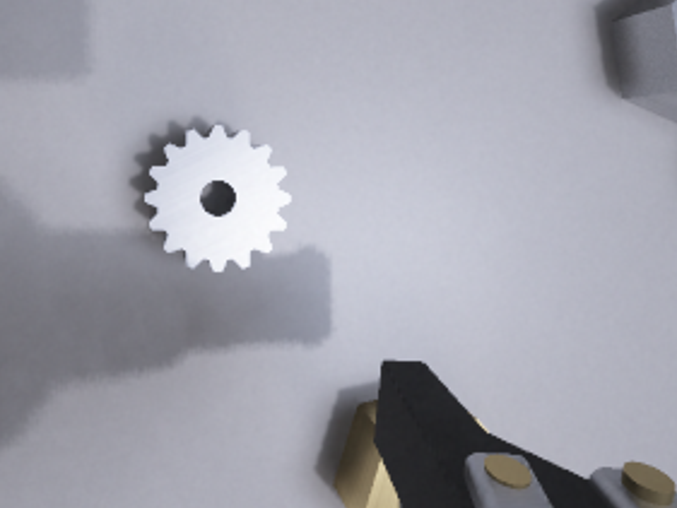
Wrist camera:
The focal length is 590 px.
The spot at (133, 441) sits 13.6 cm from the camera.
From where the picture was taken, the spot at (569, 400) is about 16.6 cm away.
The gear located at (246, 198) is at a depth of 12.2 cm.
The image puts the spot at (499, 148) at a depth of 15.2 cm.
As the crow flies, the spot at (133, 441) to the gear located at (246, 198) is 6.1 cm.
